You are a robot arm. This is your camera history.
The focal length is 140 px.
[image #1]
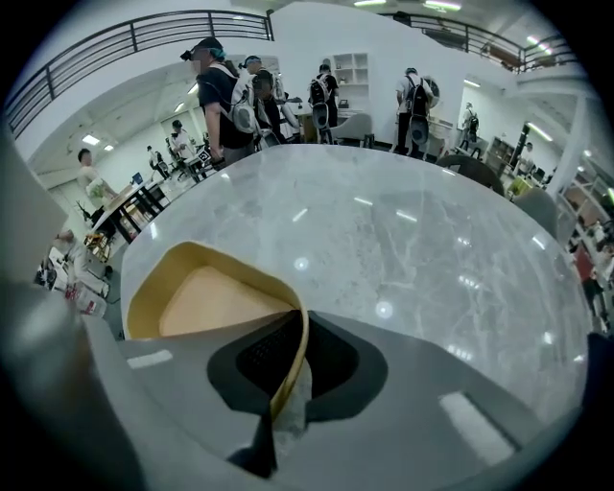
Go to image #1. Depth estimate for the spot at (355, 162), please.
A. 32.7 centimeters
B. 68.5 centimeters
A.
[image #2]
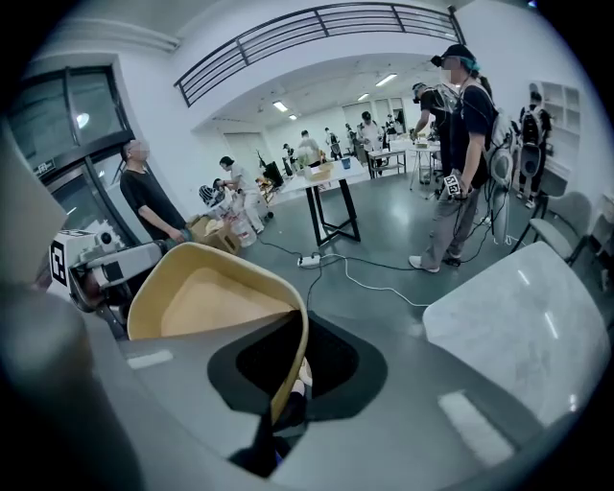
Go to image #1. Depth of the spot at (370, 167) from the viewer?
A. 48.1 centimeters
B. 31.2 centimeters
B.
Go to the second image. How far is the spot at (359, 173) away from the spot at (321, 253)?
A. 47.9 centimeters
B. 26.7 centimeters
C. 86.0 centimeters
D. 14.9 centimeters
C.
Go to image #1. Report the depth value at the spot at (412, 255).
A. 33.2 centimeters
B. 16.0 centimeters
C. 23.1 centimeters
B.
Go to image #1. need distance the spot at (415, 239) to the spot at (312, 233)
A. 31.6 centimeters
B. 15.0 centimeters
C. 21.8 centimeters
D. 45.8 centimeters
B.
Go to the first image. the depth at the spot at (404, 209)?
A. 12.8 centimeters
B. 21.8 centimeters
B.
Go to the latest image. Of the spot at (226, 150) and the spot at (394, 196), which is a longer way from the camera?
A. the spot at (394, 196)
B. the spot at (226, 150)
B.
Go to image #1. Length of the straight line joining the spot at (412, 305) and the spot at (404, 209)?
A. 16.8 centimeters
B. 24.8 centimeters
A.
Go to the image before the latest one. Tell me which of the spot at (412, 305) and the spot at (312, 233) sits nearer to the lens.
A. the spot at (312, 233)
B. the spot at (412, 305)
B.
